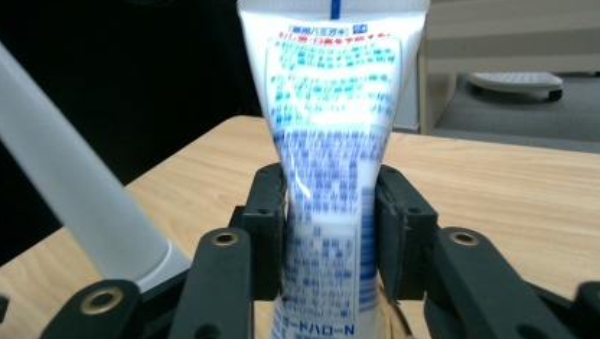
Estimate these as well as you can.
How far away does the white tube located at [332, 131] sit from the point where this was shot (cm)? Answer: 8.6 centimeters from the camera.
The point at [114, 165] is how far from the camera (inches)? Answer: Looks like 45.3 inches.
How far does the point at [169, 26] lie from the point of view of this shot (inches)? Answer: About 47.3 inches from the camera.
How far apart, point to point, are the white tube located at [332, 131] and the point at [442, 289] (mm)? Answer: It comes to 46 millimeters.
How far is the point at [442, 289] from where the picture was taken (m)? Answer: 0.065 meters from the camera.
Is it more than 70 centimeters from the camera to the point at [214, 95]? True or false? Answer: true
